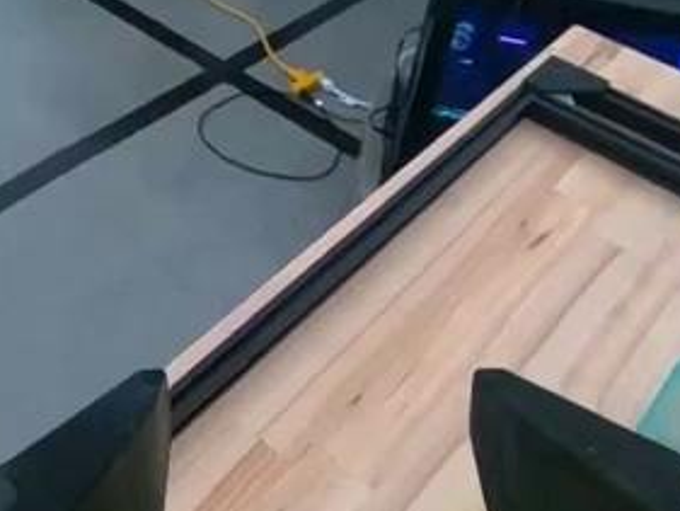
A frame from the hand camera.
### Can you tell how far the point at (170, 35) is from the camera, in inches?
I'd estimate 91.1 in.

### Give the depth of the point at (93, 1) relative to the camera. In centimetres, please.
Maybe 238.0 cm.

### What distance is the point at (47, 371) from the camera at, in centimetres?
I'd estimate 143.5 cm.

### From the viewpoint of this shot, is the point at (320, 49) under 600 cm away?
yes

